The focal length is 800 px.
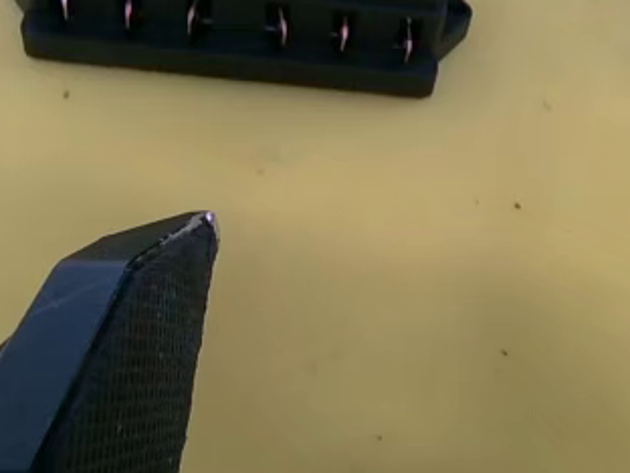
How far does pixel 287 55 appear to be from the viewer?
180 mm

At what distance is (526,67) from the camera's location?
194 millimetres

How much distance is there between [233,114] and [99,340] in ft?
0.381

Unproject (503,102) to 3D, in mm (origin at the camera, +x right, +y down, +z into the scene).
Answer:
(45, -32, 188)

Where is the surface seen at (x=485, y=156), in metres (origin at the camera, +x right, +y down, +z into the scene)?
(0.039, -0.018, 0.179)

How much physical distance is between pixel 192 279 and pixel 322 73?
0.313 ft

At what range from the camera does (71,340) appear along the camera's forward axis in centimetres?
6.9

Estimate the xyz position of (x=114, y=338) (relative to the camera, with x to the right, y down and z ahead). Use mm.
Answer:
(-17, 9, 71)

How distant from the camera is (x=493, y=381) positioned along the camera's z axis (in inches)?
5.70

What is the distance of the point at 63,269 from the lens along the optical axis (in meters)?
0.077

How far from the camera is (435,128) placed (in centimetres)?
18.2

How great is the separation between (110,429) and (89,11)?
0.129 metres

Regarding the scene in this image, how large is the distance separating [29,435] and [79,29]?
13.4cm

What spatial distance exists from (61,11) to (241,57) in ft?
0.133

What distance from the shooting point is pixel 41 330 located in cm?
7.0

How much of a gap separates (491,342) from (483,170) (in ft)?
0.144

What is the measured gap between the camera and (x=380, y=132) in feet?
0.591

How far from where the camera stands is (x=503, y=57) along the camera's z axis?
0.640ft
